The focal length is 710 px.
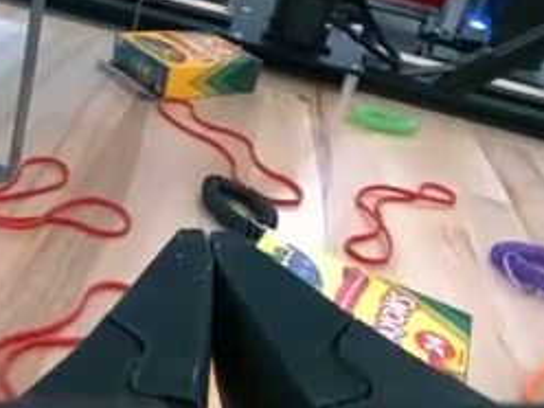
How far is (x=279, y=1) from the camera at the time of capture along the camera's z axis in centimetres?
64.7

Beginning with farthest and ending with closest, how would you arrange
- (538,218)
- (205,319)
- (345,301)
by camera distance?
1. (538,218)
2. (345,301)
3. (205,319)

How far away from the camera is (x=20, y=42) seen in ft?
1.780

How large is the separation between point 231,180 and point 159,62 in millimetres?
130

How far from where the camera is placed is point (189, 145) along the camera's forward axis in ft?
1.525

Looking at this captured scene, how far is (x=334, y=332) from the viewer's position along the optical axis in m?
0.075

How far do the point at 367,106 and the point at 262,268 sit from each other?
0.550m

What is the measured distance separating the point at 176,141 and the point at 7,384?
0.244 meters

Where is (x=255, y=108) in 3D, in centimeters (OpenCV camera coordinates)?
(-1.4, -7.5, 55.7)

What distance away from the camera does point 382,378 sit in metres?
0.066

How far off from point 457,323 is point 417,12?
3806 mm

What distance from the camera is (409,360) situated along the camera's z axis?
0.071 metres

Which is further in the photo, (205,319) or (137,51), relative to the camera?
(137,51)

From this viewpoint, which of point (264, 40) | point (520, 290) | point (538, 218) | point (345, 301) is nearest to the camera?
point (345, 301)

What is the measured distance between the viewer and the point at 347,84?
2.111 feet

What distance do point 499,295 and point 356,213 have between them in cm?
9.0

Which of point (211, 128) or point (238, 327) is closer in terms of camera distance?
point (238, 327)

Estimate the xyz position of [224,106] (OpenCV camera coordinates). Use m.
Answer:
(-0.037, -0.075, 0.544)

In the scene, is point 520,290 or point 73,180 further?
point 520,290

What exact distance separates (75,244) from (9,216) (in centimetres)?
3.7

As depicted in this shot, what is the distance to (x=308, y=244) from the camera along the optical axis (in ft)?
1.319

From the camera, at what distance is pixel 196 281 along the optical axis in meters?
0.087

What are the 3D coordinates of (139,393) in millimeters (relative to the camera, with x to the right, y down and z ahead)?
(-11, 16, 61)
